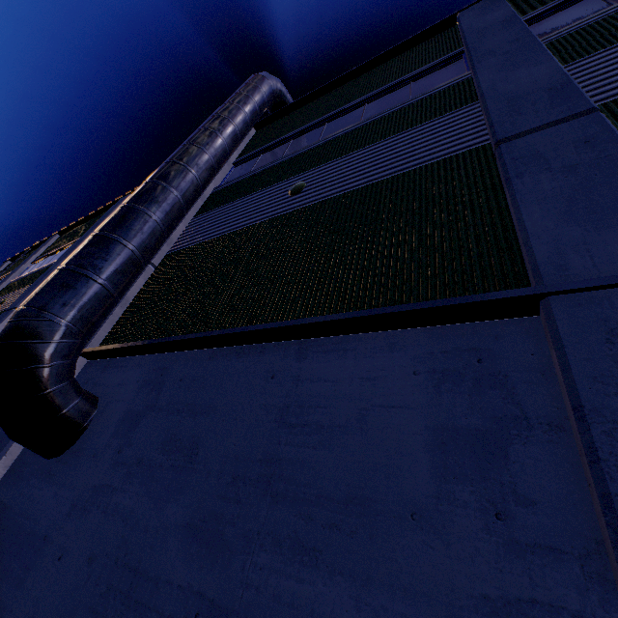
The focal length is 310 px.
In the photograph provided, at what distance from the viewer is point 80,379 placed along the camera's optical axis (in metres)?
5.51

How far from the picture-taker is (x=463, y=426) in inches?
86.7

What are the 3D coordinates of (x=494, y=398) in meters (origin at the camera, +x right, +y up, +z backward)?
(1.34, -0.64, -2.22)

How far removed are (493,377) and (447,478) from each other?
2.67 ft

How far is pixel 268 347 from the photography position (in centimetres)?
371

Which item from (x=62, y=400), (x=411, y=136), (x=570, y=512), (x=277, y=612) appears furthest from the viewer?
(x=411, y=136)

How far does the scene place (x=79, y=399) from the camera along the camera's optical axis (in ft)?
14.6

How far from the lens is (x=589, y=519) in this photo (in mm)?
1646

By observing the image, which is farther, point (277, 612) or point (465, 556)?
point (277, 612)

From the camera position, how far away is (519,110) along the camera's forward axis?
4.00 metres

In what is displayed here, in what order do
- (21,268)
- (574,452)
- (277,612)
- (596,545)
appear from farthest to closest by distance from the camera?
(21,268), (277,612), (574,452), (596,545)

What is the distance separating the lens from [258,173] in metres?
8.30

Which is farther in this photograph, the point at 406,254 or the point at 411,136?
the point at 411,136

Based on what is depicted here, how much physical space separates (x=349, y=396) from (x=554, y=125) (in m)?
3.86

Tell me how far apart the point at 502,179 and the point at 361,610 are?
13.5 feet

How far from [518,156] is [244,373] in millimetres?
3933

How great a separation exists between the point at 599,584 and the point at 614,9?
7.80 m

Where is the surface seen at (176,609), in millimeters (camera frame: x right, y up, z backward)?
(-1003, -2272, -2334)

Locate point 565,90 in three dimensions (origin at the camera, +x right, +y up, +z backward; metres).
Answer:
(3.16, 2.69, -3.80)

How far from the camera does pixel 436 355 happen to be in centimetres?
263

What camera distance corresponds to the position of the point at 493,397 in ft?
7.32

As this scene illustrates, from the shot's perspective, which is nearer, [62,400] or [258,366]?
[258,366]

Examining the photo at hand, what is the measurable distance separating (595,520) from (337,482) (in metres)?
1.50
